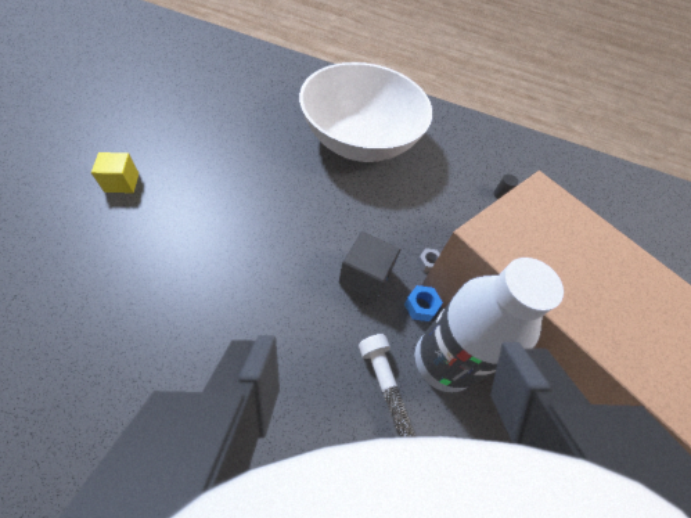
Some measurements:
estimated depth of the bottle seen at (486, 323) = 19.7 centimeters.
distance from camera to the point at (308, 97) = 39.4 centimeters.
the box seen at (615, 315) depth = 23.3 centimeters.
viewer distance to the cap seen at (506, 186) = 37.7 centimeters.
distance from camera to the cube seen at (369, 265) = 28.8 centimeters.
relative depth the point at (562, 86) wrt the bolt seen at (387, 381) = 174.6 centimeters.
